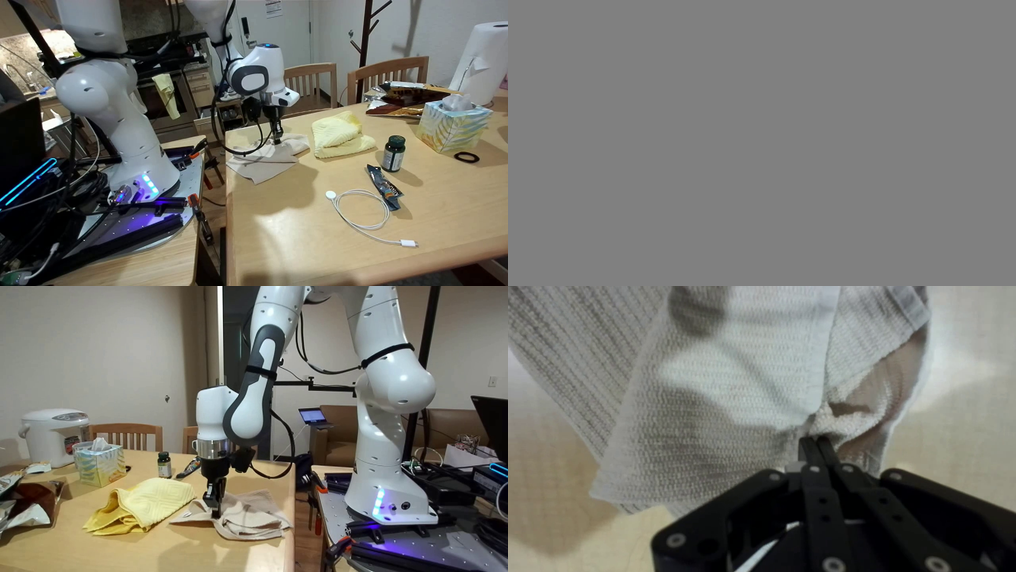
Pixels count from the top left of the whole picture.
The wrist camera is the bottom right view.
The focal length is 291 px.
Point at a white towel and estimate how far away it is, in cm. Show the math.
Pixel: (722, 405)
Endpoints: (555, 401), (910, 401)
Span in the image = 910 - 555 = 355 px
Actual span: about 21.0 cm
Distance from the camera = focal length * actual span / span in the image = 291 * 21.0 / 355 = 17.2 cm
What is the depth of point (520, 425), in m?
0.18
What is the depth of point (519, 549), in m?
0.21
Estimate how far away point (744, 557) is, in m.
0.10
